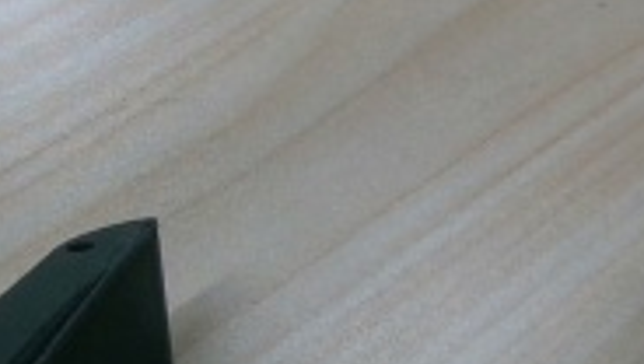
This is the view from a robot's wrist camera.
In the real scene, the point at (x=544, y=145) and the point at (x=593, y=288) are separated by 2.5 cm, point to point.
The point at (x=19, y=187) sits 12.2 cm from the camera.
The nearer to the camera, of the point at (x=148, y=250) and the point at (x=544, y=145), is the point at (x=148, y=250).
